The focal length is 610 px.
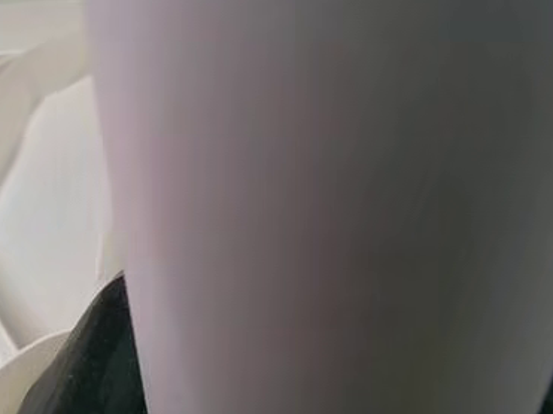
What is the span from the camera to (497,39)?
0.043 metres

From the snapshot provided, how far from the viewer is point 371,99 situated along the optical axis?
1.74 inches

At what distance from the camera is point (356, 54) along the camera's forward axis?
0.043 meters

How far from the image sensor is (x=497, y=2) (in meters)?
0.042

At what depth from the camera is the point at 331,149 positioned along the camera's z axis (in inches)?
1.82

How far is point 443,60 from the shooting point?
1.70 inches

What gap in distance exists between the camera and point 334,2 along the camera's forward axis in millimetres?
42

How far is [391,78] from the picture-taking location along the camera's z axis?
44 millimetres

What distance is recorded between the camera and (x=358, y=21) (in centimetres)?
4.2
